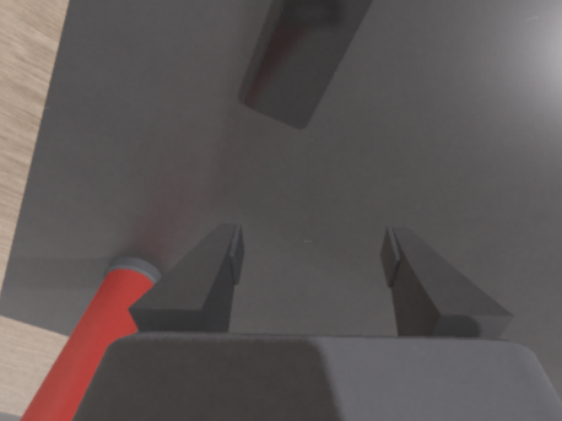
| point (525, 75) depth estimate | 12.7 in. |
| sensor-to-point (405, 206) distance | 17.7 in. |
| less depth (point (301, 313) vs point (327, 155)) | Point (327, 155). |
